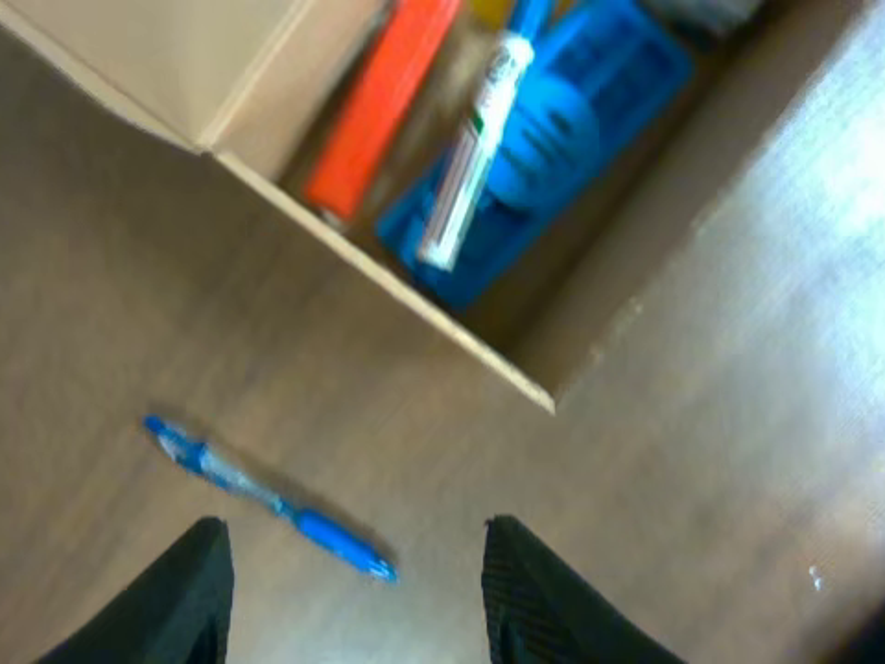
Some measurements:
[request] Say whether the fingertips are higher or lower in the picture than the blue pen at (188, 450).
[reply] lower
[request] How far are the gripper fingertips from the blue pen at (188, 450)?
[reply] 21.1 cm
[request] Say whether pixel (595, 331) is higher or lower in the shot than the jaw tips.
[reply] higher
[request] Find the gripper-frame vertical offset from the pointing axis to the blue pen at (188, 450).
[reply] down: 10.5 cm
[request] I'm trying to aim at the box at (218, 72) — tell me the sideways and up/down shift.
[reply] left: 4.3 cm; up: 6.4 cm
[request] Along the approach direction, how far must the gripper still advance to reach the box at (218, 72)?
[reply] 12.5 cm
